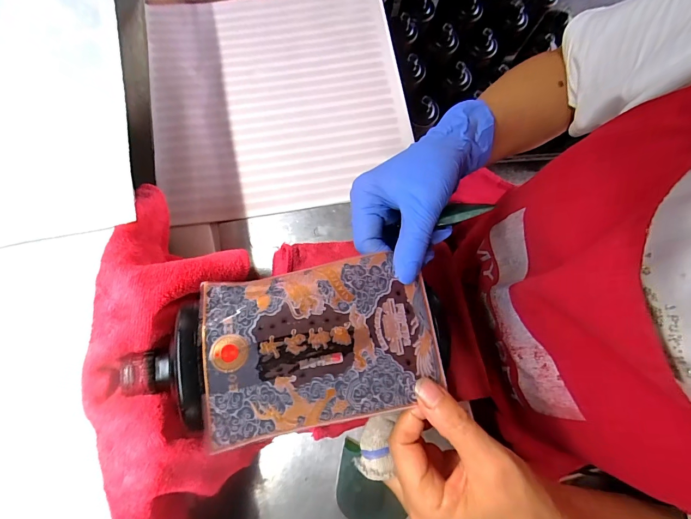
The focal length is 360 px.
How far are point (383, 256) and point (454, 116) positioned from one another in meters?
0.126

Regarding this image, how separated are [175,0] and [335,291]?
45.2cm

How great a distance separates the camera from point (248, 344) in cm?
19.7

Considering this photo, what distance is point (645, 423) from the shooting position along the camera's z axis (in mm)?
200

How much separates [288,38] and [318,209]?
222mm

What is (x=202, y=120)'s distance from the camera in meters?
0.397

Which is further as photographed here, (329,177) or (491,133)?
(329,177)

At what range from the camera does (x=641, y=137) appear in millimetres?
220

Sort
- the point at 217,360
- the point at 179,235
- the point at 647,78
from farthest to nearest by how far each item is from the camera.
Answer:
the point at 179,235
the point at 647,78
the point at 217,360

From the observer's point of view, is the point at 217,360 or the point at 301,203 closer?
the point at 217,360

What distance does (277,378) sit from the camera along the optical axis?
0.199 m

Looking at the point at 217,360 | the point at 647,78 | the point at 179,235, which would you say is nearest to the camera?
the point at 217,360

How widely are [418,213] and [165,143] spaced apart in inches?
12.02

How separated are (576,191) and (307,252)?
8.42 inches

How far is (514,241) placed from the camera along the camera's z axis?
0.985ft

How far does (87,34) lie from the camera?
27.2 cm

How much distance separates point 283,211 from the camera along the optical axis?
37.8 centimetres

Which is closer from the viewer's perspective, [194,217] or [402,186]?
[402,186]

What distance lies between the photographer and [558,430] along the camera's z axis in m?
0.287

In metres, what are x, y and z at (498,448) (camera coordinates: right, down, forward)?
(0.084, 0.103, 0.195)

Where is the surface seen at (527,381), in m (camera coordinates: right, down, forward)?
(0.151, 0.101, 0.295)

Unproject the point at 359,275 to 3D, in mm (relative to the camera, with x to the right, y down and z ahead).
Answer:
(9, 10, 226)

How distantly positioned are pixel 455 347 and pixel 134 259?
0.254 metres
